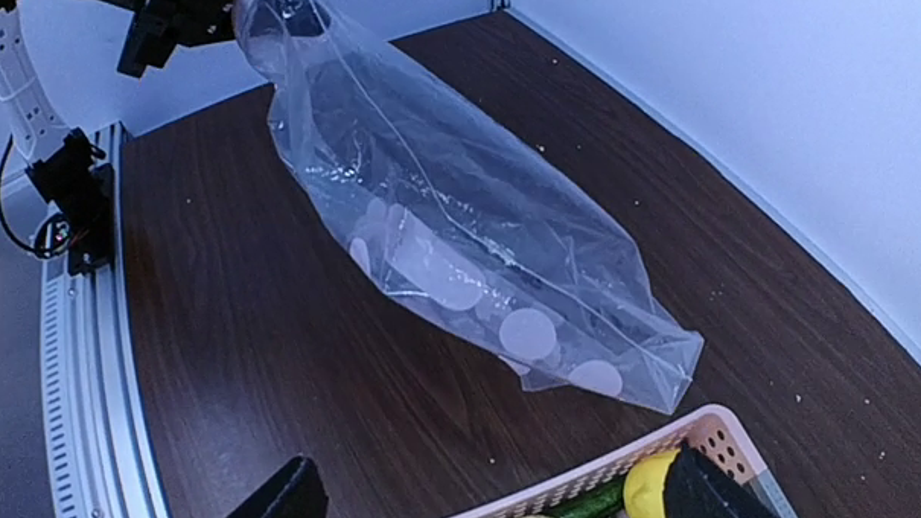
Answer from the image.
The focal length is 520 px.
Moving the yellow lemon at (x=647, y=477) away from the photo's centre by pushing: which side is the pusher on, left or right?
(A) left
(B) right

(A) left

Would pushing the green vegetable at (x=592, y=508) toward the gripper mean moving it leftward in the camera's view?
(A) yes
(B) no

(A) yes

